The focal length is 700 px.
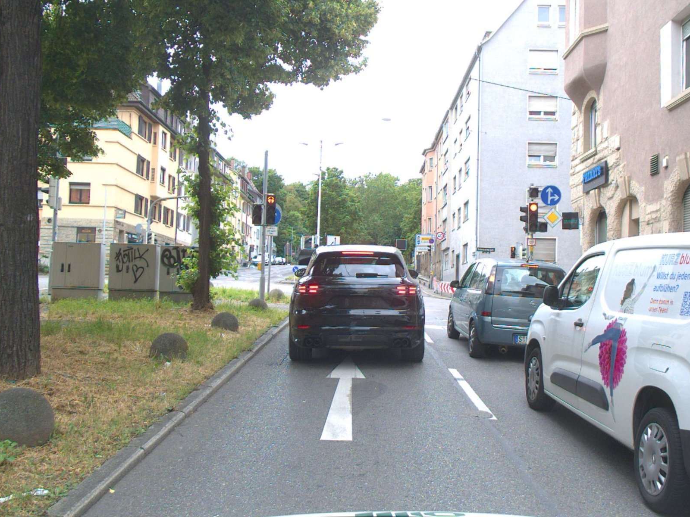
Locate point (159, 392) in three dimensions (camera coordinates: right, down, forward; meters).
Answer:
(-1.90, 1.31, 7.23)

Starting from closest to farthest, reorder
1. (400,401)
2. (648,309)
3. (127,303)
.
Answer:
1. (648,309)
2. (400,401)
3. (127,303)

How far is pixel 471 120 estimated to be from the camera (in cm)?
4466

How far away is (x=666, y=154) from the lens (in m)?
15.5

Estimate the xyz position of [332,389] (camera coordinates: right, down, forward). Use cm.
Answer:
(-14, 146, 816)

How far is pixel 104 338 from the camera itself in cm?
970

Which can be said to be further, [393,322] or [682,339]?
[393,322]

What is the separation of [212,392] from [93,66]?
431cm

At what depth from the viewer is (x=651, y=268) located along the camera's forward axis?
5.11 m

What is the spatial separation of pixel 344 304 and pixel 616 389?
4.78 meters

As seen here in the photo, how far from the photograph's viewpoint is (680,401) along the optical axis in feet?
14.0

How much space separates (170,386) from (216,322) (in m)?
5.02

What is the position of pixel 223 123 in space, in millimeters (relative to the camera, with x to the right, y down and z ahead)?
(-2486, -2653, 14378)

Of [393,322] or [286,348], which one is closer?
[393,322]

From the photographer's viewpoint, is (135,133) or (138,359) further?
(135,133)

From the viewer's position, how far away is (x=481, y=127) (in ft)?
134

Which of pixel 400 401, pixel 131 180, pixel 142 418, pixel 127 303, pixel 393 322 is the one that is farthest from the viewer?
pixel 131 180

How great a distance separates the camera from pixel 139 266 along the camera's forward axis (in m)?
17.1

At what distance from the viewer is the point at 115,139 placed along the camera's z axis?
51.7m

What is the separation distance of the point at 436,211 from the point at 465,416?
58606mm

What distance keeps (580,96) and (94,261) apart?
14.9 m

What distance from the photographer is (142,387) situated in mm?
7279

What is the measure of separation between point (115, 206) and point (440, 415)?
158 feet
